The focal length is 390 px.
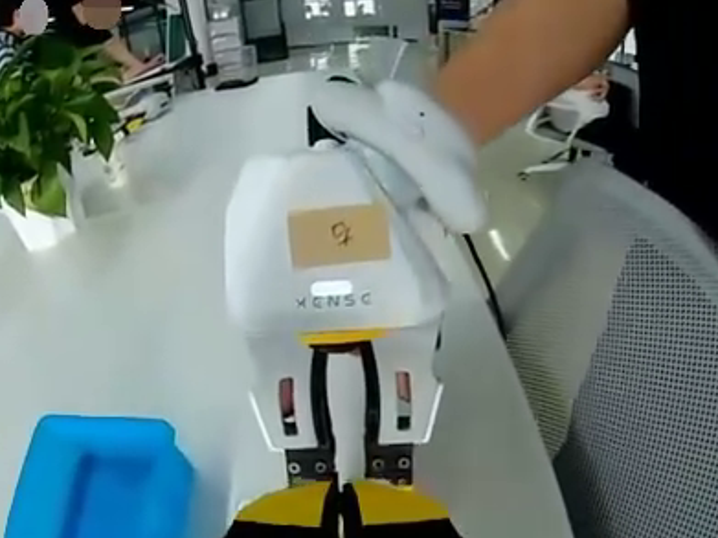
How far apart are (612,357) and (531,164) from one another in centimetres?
260.7

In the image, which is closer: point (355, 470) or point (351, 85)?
point (351, 85)

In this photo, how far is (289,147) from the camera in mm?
699

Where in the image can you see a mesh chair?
[698, 415]

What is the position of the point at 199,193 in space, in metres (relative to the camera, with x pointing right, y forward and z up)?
(-0.251, 0.571, 0.124)

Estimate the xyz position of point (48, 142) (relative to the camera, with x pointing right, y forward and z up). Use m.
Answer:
(-0.424, 0.391, 0.191)

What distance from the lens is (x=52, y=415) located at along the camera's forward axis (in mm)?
196

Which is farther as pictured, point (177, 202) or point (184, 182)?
point (184, 182)

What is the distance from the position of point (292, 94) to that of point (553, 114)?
142.9 centimetres

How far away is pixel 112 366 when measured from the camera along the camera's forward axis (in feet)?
0.99

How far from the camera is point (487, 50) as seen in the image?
18.7 cm

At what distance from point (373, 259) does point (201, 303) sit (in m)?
0.32

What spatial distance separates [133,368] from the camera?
11.75 inches

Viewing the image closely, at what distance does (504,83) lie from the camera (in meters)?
0.19

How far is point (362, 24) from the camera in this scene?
4.71 metres

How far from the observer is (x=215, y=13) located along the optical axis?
4523mm

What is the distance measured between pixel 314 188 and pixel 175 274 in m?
0.36

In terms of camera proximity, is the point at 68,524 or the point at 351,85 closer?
the point at 351,85
